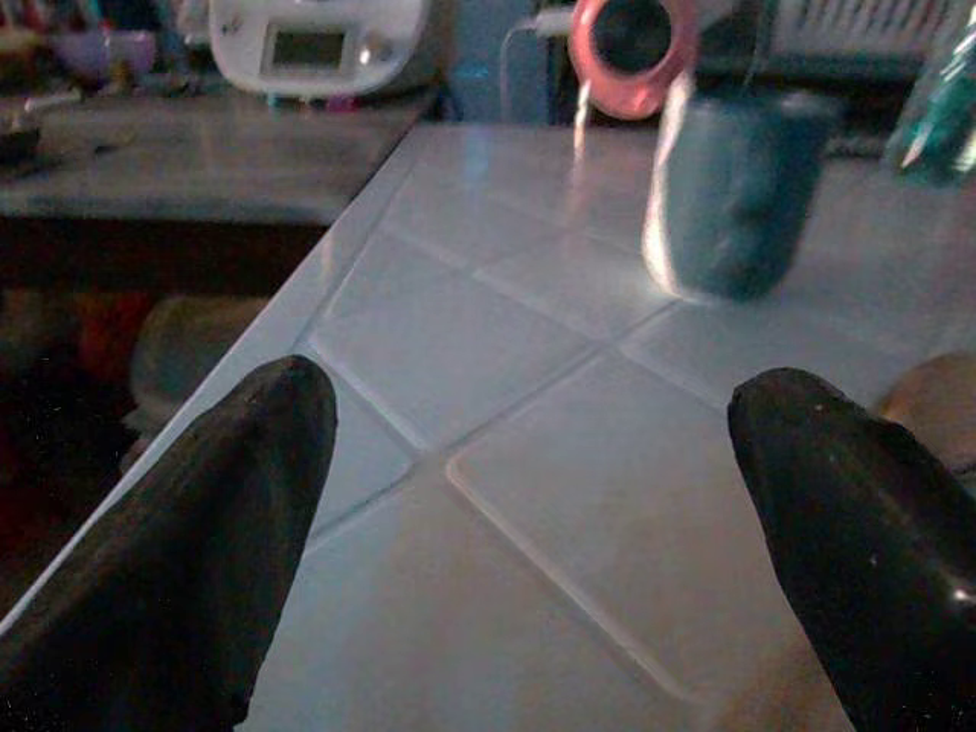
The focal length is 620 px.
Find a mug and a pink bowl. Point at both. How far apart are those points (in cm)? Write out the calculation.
Mug: pixel (737, 166), depth ≈ 26.4 cm
Pink bowl: pixel (86, 52), depth ≈ 85.2 cm
Difference across the image ≈ 74.6 cm
Depth difference = 85.2 - 26.4 = 58.8 cm
Distance = √(difference across the image² + depth difference²) = √(74.6² + 58.8²) = 95.0 cm
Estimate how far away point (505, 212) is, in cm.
42.5
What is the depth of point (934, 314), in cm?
30.6
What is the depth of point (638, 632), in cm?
14.0
